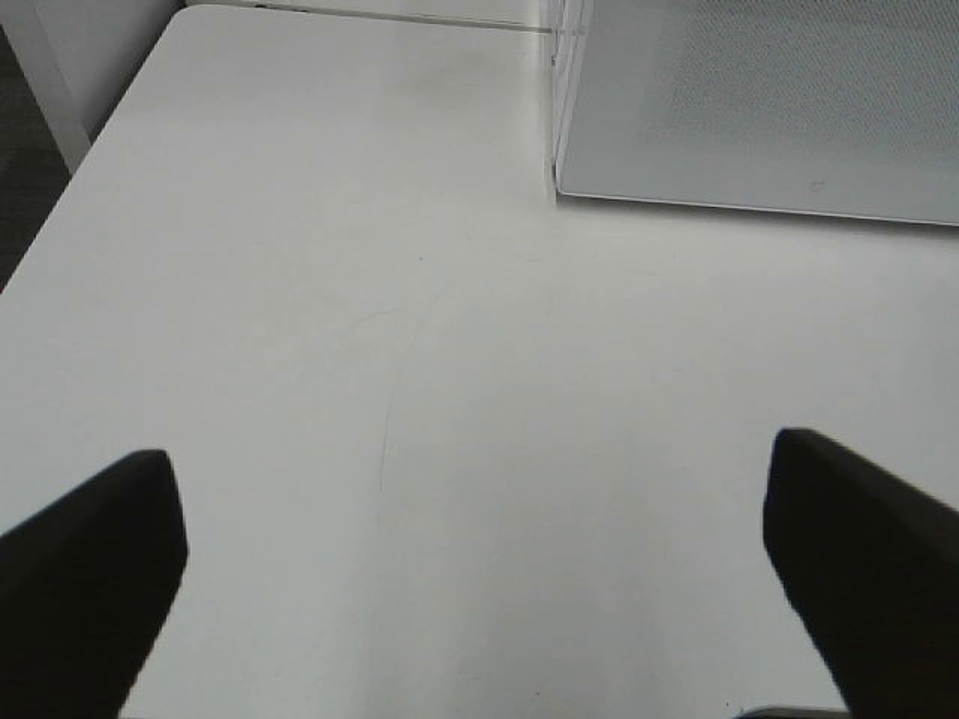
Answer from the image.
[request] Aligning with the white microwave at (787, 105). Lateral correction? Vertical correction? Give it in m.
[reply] right 0.205 m, up 0.035 m
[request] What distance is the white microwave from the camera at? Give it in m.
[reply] roughly 0.477 m
